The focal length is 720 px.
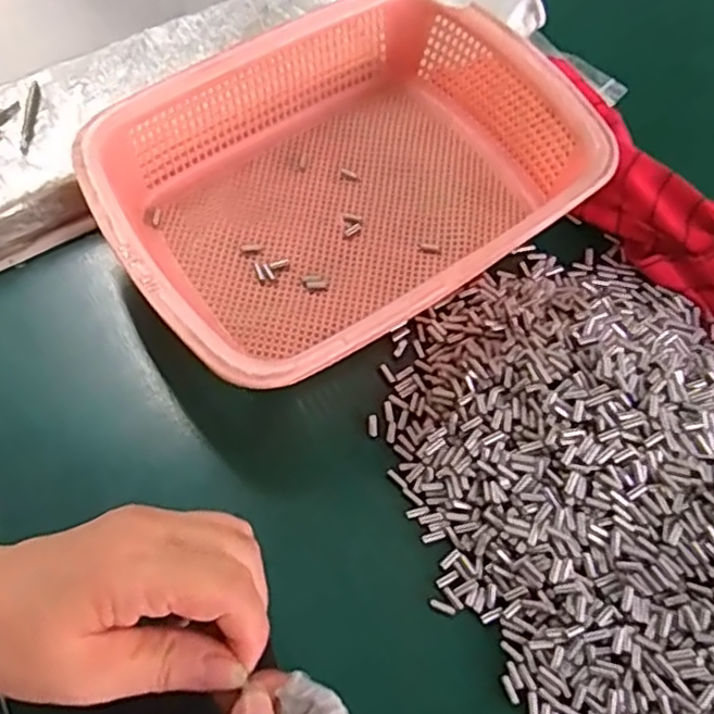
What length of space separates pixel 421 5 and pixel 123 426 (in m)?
0.349

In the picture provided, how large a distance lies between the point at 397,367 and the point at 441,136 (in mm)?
187

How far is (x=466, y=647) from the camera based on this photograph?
383 mm

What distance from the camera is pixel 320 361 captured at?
372 millimetres

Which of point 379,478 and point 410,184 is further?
point 410,184

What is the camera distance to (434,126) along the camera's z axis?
53.0 centimetres

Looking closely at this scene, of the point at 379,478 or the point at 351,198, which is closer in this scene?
the point at 379,478

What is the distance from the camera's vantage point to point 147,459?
0.413 metres

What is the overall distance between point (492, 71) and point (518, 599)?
351 mm

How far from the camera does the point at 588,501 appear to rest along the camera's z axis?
15.79 inches

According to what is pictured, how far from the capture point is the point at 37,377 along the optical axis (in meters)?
0.424

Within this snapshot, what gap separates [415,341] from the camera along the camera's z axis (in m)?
0.460

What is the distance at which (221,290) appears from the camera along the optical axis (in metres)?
0.465

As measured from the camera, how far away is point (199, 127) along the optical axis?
48.2cm

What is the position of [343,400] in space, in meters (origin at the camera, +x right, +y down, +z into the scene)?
(-0.008, 0.026, 0.442)

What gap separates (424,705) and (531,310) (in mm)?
238

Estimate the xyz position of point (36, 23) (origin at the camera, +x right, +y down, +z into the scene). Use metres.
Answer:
(-0.256, -0.267, 0.561)

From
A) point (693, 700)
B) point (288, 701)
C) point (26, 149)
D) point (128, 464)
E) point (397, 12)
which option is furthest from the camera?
point (397, 12)

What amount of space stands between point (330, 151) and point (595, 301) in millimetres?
212

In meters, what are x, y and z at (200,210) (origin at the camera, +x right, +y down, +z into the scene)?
(-0.107, -0.100, 0.486)

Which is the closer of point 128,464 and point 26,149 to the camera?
point 128,464

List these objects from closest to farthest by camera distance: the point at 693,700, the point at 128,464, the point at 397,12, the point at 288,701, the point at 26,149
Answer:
1. the point at 288,701
2. the point at 693,700
3. the point at 128,464
4. the point at 26,149
5. the point at 397,12

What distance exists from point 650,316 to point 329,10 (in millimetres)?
295
